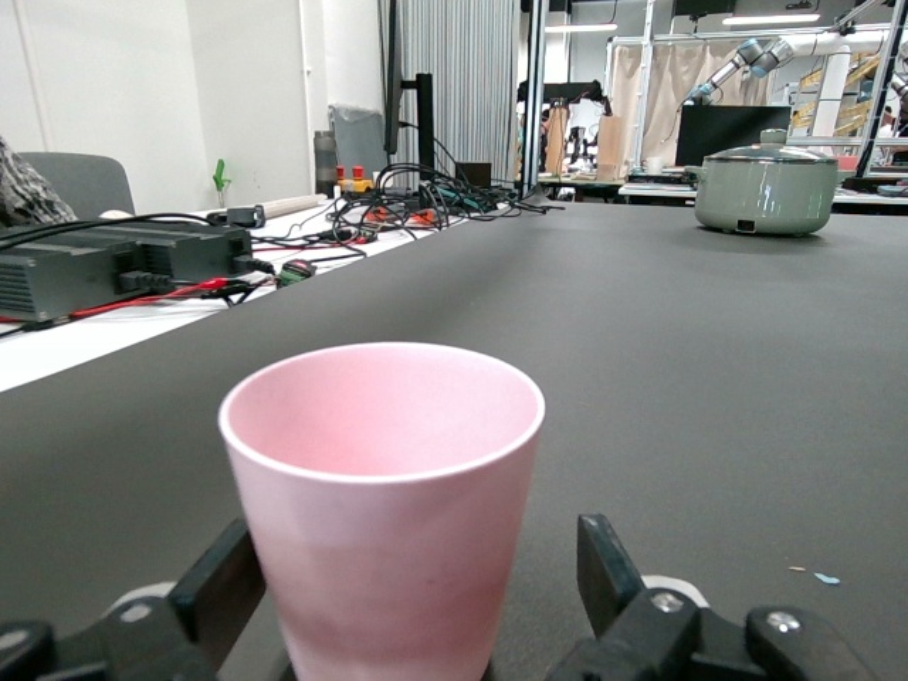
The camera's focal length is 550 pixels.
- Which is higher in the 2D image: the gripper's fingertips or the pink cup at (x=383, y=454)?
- the pink cup at (x=383, y=454)
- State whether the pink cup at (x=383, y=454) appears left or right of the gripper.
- left
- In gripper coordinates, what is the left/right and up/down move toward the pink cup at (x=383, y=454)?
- 13 mm to the left, then 29 mm up
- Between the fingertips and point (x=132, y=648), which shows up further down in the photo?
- point (x=132, y=648)
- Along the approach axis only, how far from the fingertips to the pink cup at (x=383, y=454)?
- 7 mm
